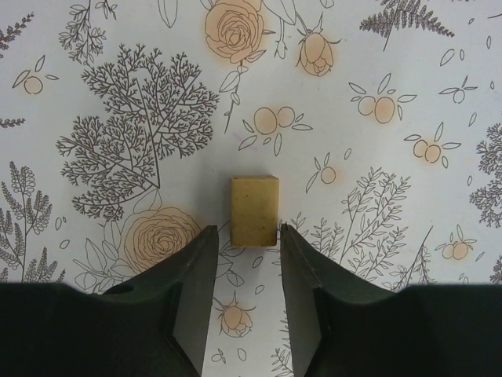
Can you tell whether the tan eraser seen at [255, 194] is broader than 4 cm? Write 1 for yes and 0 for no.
0
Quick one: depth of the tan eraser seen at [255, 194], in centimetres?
Approximately 14.0 cm.
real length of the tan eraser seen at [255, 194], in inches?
I'd put the tan eraser seen at [255, 194] at 1.3 in.
